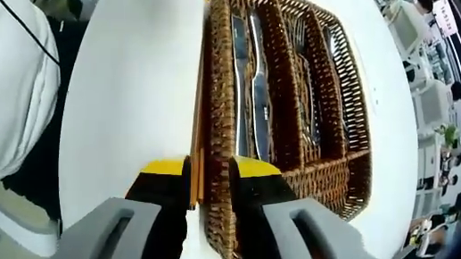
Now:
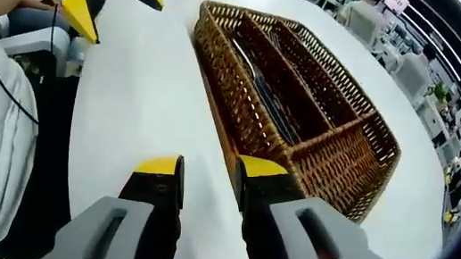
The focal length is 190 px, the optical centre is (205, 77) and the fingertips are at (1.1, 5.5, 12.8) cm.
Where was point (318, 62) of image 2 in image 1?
[337, 71]
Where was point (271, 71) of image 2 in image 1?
[277, 73]
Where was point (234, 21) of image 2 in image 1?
out of view
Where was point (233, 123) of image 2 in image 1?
[209, 126]
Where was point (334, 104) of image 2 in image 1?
[330, 129]
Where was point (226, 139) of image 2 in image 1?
[196, 149]
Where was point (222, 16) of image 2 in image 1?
out of view
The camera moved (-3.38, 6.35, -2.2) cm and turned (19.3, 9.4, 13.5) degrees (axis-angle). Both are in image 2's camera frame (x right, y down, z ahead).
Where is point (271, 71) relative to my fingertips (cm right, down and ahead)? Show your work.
Match in image 1: (277, 73)
Lens distortion: small
With the camera's turn undone = (277, 73) rotated by (-19.3, -9.4, -13.5) degrees = (250, 124)
Parallax in y = 124 - 71 = 53 px
Pixels from centre = 124 - 77 = 47 px
Depth = (focal length · move down - pixels from centre · move ahead) / parallax = (190 · 6.35 - 47 · (-2.2)) / 53 = (1206.5 - (-103.4)) / 53 = 1309.9 / 53 = 24.7 cm
Right of the camera ≈ 8.9 cm
Down from the camera ≈ -0.8 cm
From the fingertips = (right, down, depth) - fingertips = (8.9, -0.8, 24.7) - (1.1, 5.5, 12.8) = (7.8, -6.3, 11.9) cm
Between the fingers? no
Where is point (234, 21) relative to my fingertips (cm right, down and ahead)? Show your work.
Match in image 1: out of view, so can't triangulate
Estimated depth ≈ 32.7 cm
Right of the camera ≈ 5.2 cm
Down from the camera ≈ -10.0 cm
From the fingertips = (right, down, depth) - fingertips = (5.2, -10.0, 32.7) - (1.1, 5.5, 12.8) = (4.1, -15.5, 19.9) cm
Between the fingers? no
